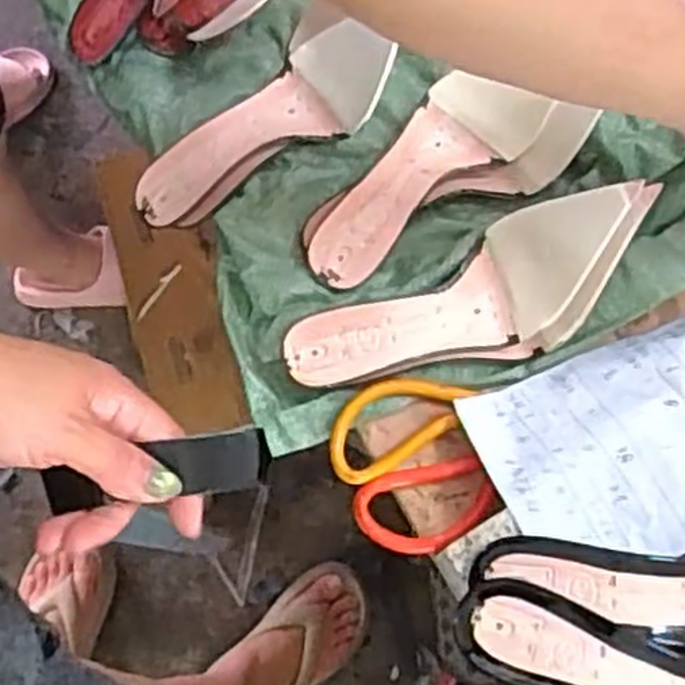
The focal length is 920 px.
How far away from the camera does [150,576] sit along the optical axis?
4.130 ft

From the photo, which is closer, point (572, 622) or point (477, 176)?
point (572, 622)

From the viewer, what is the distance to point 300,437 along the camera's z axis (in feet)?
1.969

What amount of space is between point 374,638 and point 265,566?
0.175 m

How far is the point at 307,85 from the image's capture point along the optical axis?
2.114ft

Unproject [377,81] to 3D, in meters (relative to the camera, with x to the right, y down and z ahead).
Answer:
(0.023, -0.174, 0.611)

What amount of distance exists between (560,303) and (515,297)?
30 mm

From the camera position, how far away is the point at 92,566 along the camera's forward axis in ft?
4.020

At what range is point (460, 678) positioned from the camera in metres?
1.214

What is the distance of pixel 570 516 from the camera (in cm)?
52.7

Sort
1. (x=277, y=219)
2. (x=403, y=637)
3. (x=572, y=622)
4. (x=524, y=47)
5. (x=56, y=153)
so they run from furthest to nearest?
(x=56, y=153), (x=403, y=637), (x=277, y=219), (x=572, y=622), (x=524, y=47)

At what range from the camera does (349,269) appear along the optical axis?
61.8cm

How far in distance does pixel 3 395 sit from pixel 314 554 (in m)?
0.935

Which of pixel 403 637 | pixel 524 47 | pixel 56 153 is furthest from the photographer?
pixel 56 153

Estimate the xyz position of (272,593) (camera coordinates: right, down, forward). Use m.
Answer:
(-0.095, 0.341, 1.257)

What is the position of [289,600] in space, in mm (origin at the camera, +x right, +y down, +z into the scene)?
(-67, 330, 1186)

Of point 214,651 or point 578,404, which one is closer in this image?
point 578,404

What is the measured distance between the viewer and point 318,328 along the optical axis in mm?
589

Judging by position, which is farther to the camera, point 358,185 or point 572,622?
point 358,185

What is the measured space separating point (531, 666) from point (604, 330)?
0.713 feet

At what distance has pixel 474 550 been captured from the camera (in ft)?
1.723

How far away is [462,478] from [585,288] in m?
0.141

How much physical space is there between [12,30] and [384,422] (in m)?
1.290
